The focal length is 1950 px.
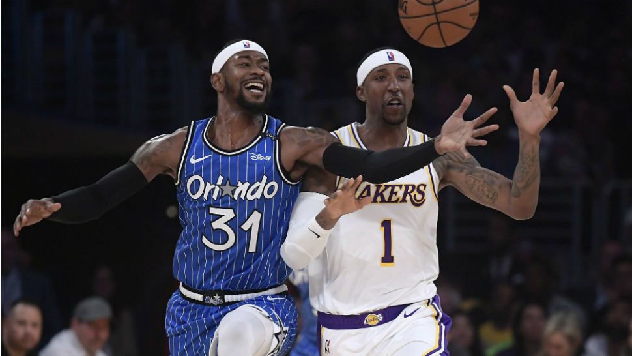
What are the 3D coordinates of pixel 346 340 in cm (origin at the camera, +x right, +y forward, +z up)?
(17, 1092, -91)

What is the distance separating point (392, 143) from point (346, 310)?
3.47 ft

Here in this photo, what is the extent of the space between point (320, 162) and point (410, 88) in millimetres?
838

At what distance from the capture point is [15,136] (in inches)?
891

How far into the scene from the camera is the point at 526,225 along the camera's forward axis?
22500 millimetres

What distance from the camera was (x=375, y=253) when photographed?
1083 cm

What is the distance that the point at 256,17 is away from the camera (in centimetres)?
2927

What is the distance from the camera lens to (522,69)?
24.8m

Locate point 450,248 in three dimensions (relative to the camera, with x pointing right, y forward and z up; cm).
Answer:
(150, 2175, -79)

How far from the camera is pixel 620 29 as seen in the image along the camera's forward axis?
25469 millimetres

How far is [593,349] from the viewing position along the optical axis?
1673 centimetres

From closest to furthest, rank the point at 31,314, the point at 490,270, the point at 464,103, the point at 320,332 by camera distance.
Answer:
the point at 464,103
the point at 320,332
the point at 31,314
the point at 490,270

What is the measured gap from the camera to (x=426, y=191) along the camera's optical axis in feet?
36.1

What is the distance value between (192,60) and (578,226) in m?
7.77

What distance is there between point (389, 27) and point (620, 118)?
18.3ft

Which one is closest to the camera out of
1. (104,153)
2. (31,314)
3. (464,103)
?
(464,103)

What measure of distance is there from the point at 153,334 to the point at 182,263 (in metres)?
10.2

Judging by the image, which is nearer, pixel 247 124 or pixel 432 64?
pixel 247 124

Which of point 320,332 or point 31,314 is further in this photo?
point 31,314

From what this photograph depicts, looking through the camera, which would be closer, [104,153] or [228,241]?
[228,241]

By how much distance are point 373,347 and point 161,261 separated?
12.9m

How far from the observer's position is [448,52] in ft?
86.3

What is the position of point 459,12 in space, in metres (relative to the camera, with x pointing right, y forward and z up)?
(0.88, 12.02, 1.02)
